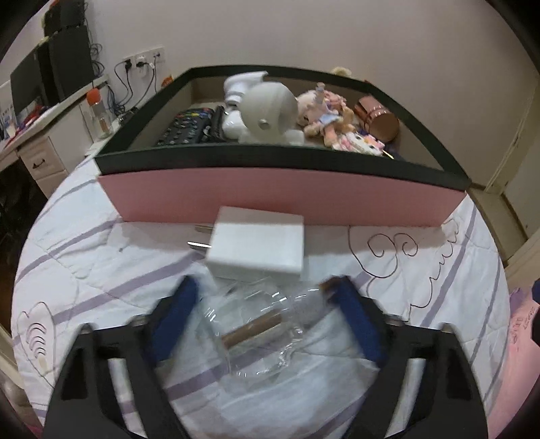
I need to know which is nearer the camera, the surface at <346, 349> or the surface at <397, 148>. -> The surface at <346, 349>.
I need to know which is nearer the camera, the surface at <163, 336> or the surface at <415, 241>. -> The surface at <163, 336>.
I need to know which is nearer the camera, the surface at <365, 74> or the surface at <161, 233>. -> The surface at <161, 233>.
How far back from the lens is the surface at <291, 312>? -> 9.6 cm.
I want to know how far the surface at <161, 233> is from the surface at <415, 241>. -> 19.1 cm.
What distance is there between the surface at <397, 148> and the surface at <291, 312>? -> 22.9 cm.
